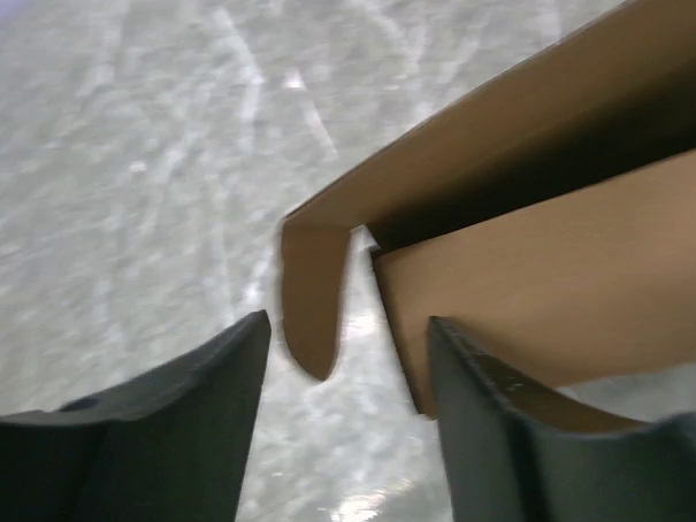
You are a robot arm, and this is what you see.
Distance from the fingertips to the box located at x=553, y=214: 7.3 cm.
